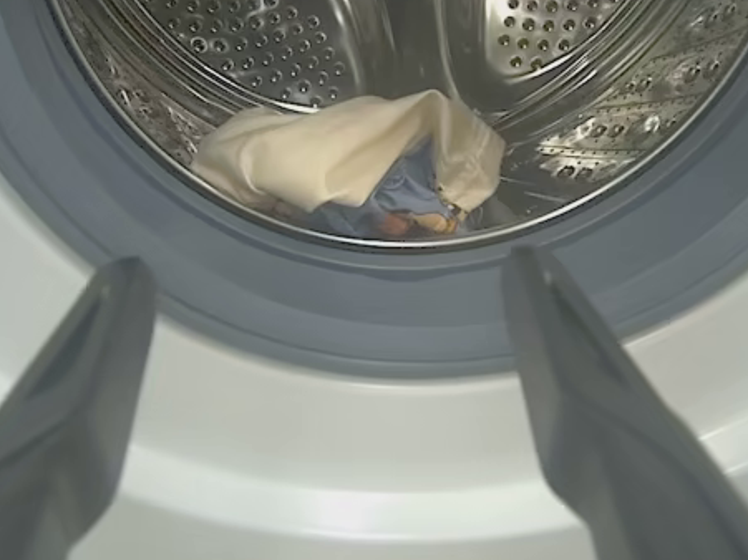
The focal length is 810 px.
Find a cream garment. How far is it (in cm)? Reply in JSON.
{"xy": [289, 158], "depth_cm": 36.4}
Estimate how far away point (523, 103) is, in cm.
67.2
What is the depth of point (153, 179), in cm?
35.6
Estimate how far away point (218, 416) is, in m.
0.345
